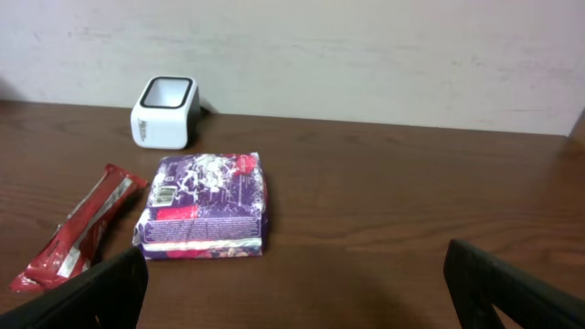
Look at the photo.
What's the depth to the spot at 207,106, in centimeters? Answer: That's 60.9 cm.
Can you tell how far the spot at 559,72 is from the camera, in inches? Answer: The depth is 21.2 in.
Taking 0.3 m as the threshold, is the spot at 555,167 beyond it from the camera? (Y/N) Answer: Y
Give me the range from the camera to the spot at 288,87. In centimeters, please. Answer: Approximately 57.9 cm.
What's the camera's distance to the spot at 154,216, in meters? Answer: Somewhere near 0.267 m.
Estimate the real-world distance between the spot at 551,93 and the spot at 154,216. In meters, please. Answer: Estimated: 0.707 m.
